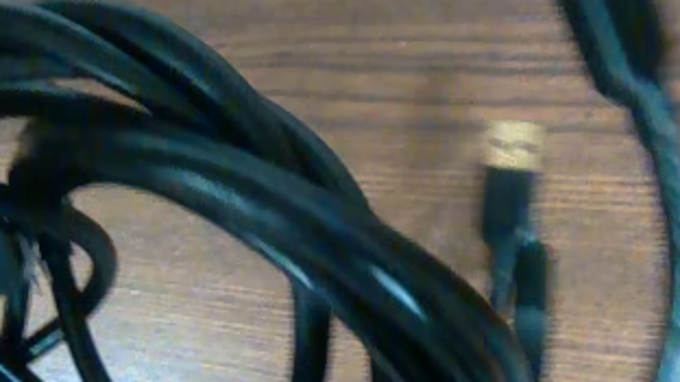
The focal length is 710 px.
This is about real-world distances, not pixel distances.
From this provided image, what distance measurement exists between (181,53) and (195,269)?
20.1cm

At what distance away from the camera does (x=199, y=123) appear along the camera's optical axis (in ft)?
0.301

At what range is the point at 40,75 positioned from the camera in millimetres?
99

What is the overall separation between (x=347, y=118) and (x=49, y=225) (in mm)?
157

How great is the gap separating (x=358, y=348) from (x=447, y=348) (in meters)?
0.183

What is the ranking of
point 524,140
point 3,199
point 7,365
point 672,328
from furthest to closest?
point 524,140 → point 672,328 → point 7,365 → point 3,199

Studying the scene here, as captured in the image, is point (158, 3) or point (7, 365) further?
point (158, 3)

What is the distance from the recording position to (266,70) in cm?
28.7

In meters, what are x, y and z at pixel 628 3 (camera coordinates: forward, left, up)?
(0.240, -0.093, 0.060)

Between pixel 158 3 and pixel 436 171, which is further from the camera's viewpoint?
pixel 158 3

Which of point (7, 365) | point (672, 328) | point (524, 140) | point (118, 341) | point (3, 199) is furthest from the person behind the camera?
point (118, 341)

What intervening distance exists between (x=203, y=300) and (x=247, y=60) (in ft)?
0.324

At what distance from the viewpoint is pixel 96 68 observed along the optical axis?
0.095 m

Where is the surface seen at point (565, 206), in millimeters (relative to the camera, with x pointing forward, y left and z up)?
(238, -74, -6)

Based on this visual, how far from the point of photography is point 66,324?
0.150 m

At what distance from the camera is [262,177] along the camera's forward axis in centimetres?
8.6

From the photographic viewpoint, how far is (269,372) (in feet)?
0.881

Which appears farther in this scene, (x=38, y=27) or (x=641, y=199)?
(x=641, y=199)

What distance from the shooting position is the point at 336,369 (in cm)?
25.9

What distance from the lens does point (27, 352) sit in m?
0.152

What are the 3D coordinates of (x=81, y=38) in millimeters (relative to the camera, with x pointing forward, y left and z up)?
(95, 35, 20)

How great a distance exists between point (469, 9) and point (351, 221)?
0.642 feet

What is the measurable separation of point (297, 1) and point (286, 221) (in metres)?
0.218
